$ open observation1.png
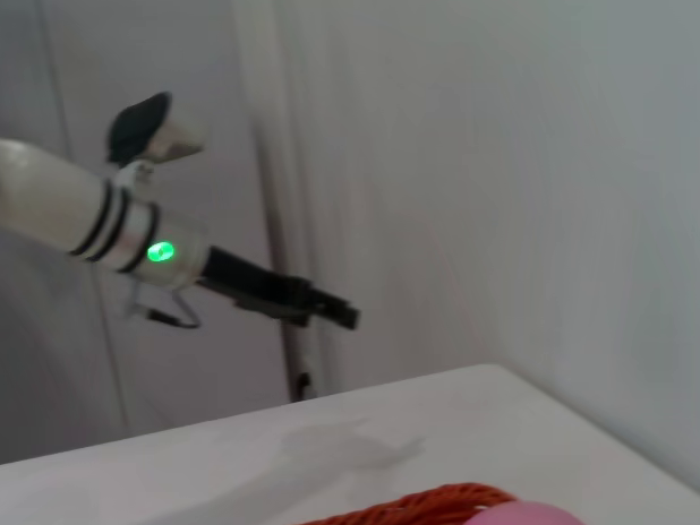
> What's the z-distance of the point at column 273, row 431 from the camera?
26.2 inches.
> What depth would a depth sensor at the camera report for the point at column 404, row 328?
39.3 inches.
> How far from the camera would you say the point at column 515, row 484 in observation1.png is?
21.3 inches.
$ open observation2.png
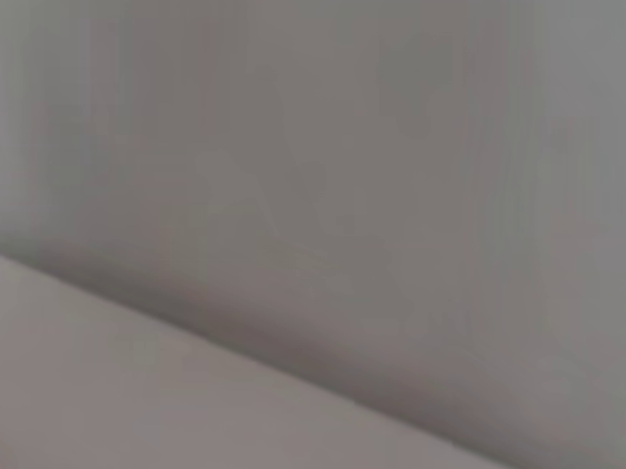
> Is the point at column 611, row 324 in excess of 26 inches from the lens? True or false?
False.
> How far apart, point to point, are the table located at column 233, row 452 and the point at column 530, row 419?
5.7 inches.
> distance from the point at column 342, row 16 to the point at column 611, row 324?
7.1 inches.
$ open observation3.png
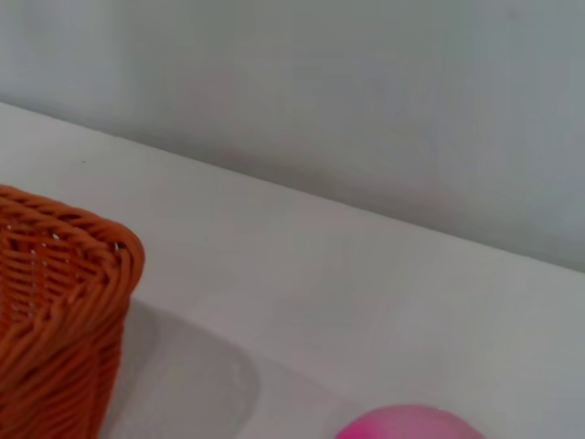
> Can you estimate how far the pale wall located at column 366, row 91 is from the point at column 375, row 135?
1.4 inches.
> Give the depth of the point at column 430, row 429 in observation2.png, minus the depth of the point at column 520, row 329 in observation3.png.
4.7 inches.
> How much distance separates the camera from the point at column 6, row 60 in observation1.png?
52.8 inches.
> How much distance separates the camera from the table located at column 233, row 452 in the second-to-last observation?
18.2 inches.
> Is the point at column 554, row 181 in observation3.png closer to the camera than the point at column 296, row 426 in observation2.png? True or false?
True.
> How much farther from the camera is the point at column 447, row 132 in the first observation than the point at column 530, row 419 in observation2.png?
13.5 inches.
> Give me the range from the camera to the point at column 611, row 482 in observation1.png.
21.3 inches.
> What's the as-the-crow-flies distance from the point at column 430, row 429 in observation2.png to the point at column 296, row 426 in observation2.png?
2.7 inches.
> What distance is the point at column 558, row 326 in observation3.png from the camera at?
14.4 inches.
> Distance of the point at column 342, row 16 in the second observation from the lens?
16.0 inches.
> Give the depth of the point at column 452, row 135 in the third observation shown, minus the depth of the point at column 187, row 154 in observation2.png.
-4.0 inches.
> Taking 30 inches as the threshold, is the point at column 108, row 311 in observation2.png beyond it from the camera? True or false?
False.
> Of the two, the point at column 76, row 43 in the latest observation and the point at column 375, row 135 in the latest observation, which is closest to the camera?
The point at column 375, row 135 in the latest observation.
